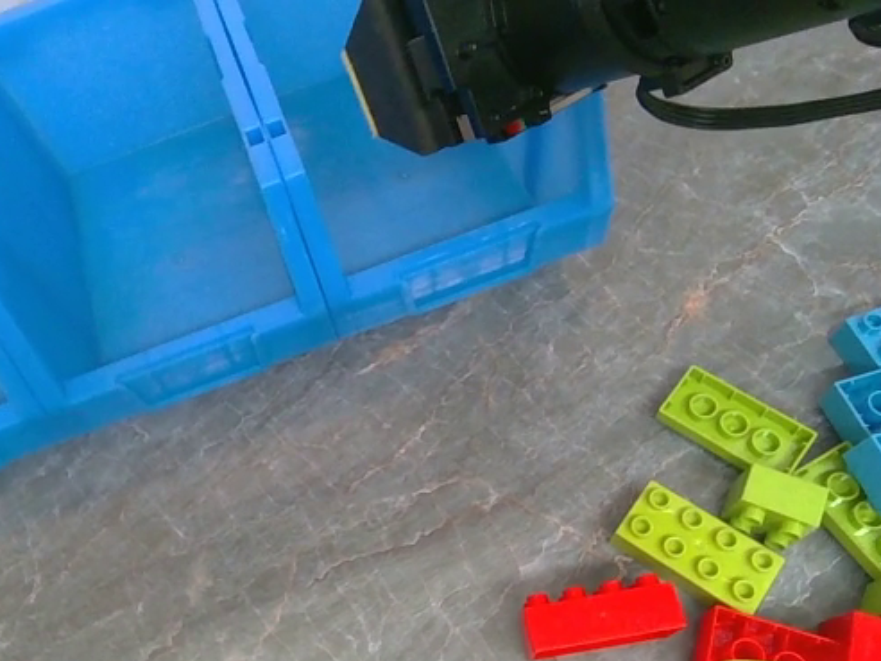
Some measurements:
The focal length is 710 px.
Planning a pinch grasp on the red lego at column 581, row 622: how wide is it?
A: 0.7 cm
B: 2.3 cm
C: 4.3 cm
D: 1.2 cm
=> B
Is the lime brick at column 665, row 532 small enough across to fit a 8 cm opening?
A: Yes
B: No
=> A
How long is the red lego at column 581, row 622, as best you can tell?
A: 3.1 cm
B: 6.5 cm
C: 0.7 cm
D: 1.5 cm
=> B
